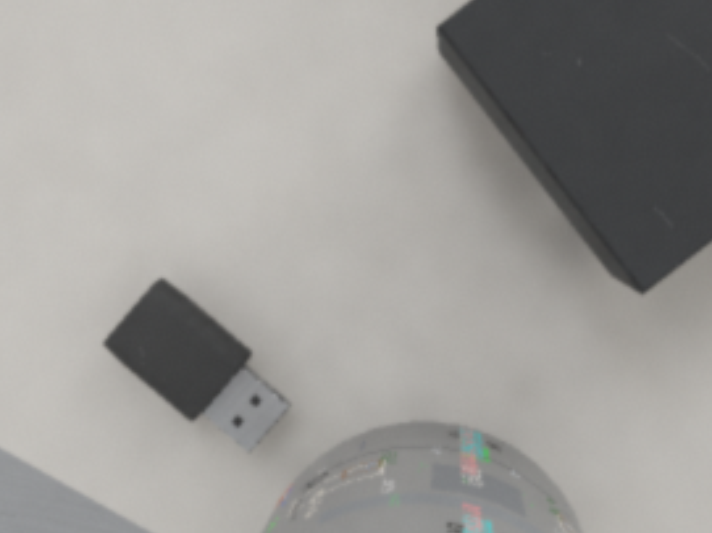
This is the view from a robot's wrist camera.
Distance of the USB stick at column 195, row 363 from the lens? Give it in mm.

Approximately 255 millimetres.

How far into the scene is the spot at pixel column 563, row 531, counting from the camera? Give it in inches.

Approximately 8.3 inches.

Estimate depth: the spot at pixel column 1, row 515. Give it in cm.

Approximately 27.0 centimetres.

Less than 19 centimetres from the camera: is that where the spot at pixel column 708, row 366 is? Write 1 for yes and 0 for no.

0

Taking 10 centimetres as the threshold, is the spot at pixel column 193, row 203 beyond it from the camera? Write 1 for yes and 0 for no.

1

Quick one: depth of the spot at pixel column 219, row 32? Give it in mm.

Approximately 260 millimetres.

